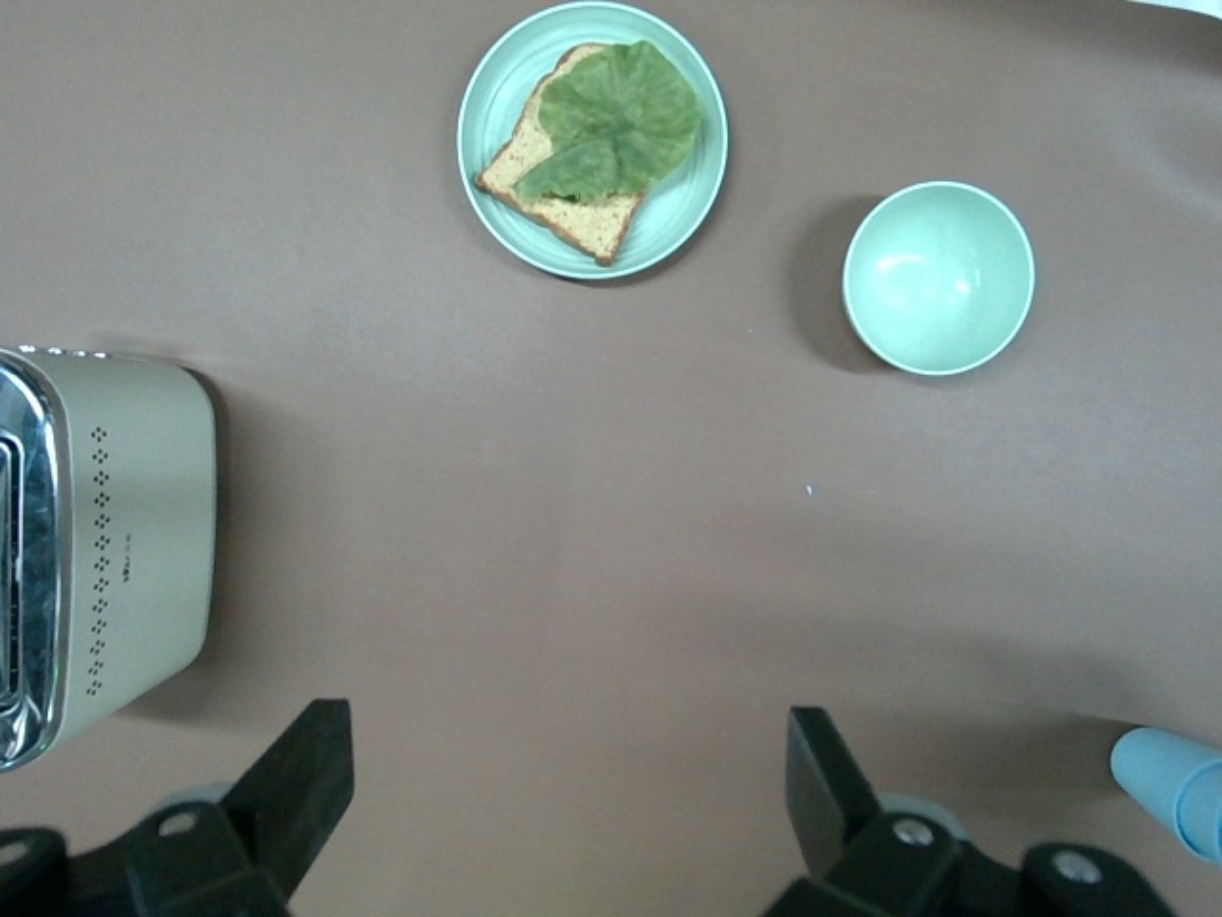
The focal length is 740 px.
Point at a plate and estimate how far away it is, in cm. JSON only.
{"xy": [682, 199], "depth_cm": 55.8}
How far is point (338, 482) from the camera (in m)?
0.591
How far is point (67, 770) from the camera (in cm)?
61.4
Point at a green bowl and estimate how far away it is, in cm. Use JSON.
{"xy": [938, 277], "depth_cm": 55.8}
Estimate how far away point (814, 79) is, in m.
0.558
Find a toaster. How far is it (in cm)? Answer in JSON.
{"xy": [115, 554], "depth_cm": 46.6}
